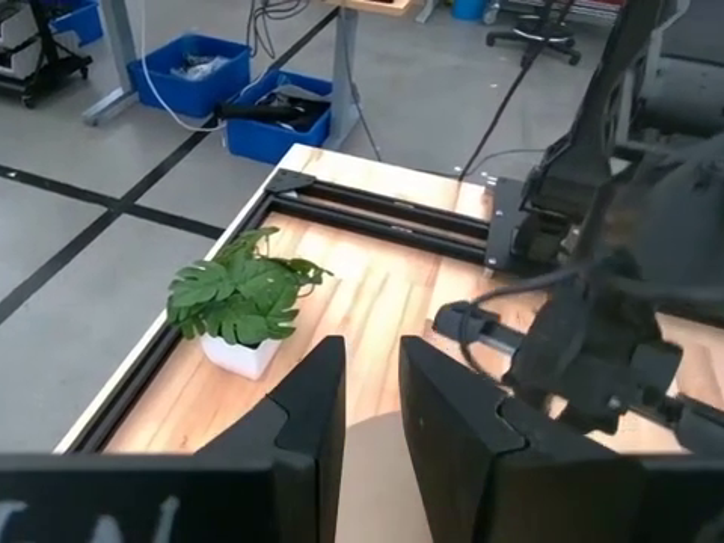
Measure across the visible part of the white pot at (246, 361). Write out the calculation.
Physical size ≈ 6.4 cm
Edge pixels: (207, 355), (270, 360)
Size in pixels = √((270 - 207)² + (360 - 355)²) = 63 px
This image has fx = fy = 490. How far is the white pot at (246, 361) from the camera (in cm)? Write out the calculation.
Depth = focal length × physical size / size in pixels = 490 × 6.4 / 63 = 49.8 cm
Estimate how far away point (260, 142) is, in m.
2.276
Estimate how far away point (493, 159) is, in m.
2.517
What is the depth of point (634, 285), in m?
0.216
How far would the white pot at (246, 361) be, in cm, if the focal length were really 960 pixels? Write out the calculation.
Depth = focal length × physical size / size in pixels = 960 × 6.4 / 63 = 97.5 cm
